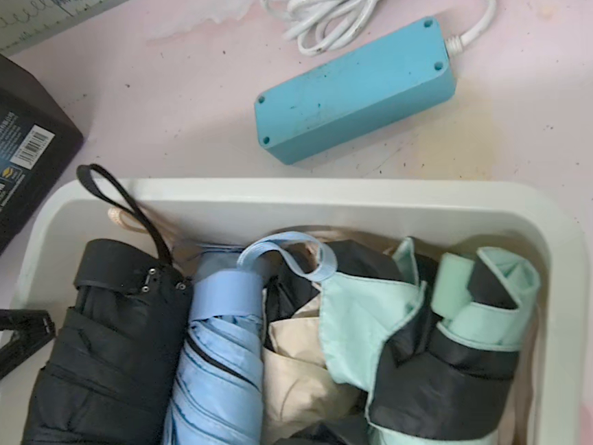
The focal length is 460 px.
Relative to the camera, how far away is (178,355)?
243 mm

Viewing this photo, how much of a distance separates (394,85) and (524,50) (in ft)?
0.330

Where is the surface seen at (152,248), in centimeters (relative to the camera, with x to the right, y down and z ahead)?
(-7.9, 1.6, 29.0)

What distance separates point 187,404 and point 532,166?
25.6 centimetres

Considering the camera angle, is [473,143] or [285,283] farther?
[473,143]

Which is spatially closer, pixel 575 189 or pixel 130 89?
pixel 575 189

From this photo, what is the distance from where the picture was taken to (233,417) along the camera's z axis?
0.727ft

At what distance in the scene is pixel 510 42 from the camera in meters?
0.339

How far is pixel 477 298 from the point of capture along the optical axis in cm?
16.3

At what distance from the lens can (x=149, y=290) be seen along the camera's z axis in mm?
239

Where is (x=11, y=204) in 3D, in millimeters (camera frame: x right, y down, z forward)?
(-276, -11, 543)

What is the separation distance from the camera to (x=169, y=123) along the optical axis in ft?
1.647

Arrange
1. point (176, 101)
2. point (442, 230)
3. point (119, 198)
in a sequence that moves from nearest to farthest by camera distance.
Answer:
1. point (442, 230)
2. point (119, 198)
3. point (176, 101)

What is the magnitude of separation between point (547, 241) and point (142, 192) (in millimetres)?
198

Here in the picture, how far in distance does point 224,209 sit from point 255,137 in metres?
0.211

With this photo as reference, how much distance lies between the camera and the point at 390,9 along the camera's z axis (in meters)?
0.404

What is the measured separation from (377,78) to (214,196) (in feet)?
0.582

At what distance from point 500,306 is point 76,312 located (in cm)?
18.9

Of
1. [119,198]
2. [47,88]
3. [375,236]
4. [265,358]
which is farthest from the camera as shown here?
[47,88]

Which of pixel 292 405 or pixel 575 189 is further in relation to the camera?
pixel 575 189

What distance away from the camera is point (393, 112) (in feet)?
1.178

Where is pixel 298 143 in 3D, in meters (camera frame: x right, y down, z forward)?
(0.006, -0.057, 0.386)

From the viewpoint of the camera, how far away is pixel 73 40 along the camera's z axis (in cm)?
62.5
